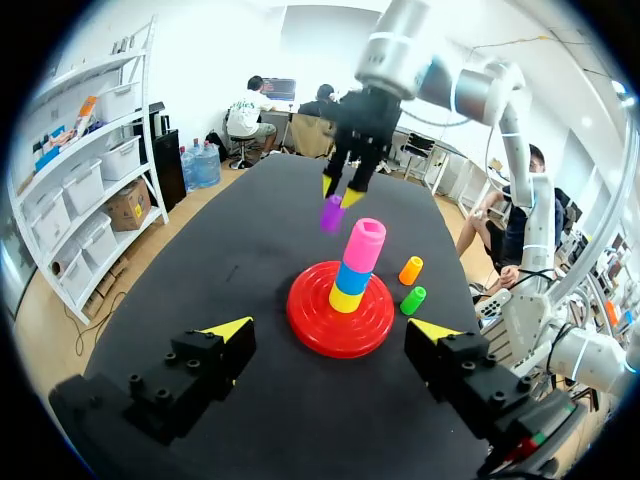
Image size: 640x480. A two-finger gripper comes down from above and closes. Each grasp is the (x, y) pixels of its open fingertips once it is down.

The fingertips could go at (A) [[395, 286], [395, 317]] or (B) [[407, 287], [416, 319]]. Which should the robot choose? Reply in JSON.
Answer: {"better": "B", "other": "misses"}

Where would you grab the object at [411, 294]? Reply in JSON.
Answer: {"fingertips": [[401, 294], [422, 311]]}

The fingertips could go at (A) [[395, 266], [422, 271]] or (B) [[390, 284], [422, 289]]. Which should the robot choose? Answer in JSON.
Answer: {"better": "A", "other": "misses"}

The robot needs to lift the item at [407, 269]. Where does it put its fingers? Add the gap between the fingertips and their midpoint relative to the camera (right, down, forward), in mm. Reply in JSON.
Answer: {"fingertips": [[399, 265], [421, 279]], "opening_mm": 52, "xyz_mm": [155, 55, 384]}

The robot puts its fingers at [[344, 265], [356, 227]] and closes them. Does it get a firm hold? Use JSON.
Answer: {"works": true}

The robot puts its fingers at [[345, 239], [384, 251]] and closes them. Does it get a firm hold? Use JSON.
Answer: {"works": true}

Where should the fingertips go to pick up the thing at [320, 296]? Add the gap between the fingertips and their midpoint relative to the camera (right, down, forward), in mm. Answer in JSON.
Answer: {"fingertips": [[339, 240], [387, 258]], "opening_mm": 59, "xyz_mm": [39, 6, 239]}

